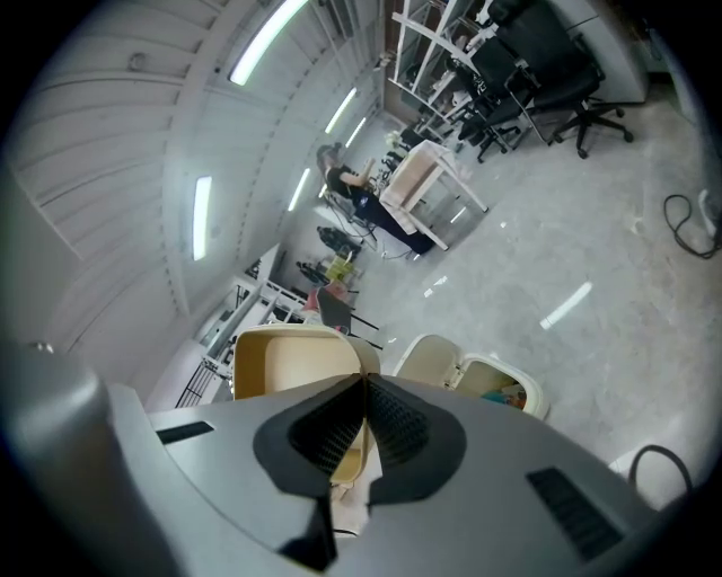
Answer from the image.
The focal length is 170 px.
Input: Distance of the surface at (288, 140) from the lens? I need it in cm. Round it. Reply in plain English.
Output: From where the picture was taken, the surface at (288, 140) is about 247 cm away.
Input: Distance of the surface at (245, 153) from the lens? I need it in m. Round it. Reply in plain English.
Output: Looking through the camera, the surface at (245, 153) is about 1.83 m away.
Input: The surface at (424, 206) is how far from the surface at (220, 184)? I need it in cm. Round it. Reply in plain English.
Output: Measured in 3D, the distance from the surface at (220, 184) to the surface at (424, 206) is 306 cm.
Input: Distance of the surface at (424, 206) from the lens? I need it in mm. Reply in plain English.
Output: Looking through the camera, the surface at (424, 206) is about 2423 mm away.
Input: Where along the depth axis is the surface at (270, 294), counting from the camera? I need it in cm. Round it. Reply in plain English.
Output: The surface at (270, 294) sits 337 cm from the camera.
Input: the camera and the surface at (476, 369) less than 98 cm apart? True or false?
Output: True
